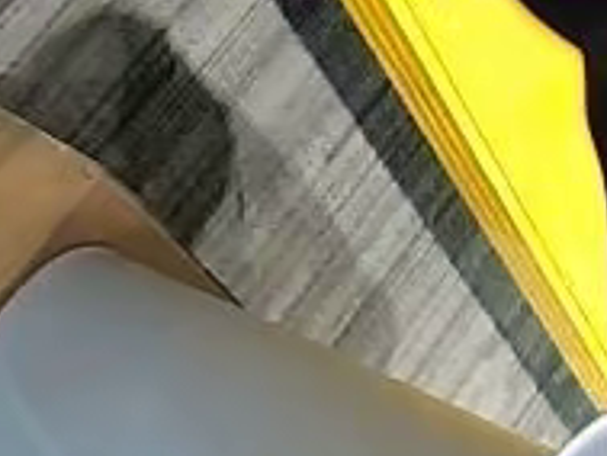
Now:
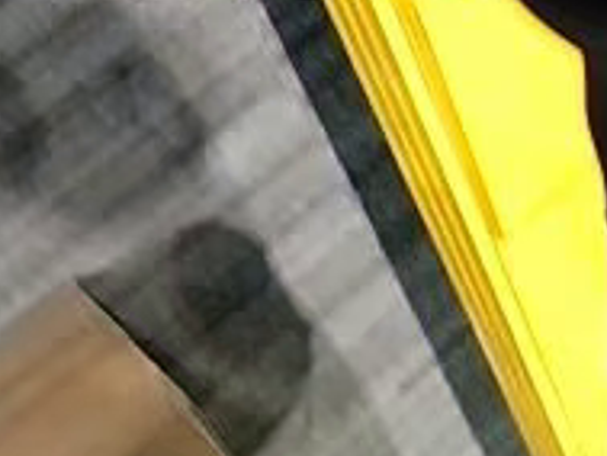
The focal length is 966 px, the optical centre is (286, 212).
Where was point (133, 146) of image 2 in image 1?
out of view
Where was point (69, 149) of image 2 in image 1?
out of view
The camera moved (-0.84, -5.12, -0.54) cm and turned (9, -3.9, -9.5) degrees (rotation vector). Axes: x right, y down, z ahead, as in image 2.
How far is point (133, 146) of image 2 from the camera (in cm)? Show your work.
Same point in image 1: out of view, so can't triangulate
Estimated depth ≈ 58.2 cm
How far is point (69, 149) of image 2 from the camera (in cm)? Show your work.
Same point in image 1: out of view, so can't triangulate
Estimated depth ≈ 56.5 cm
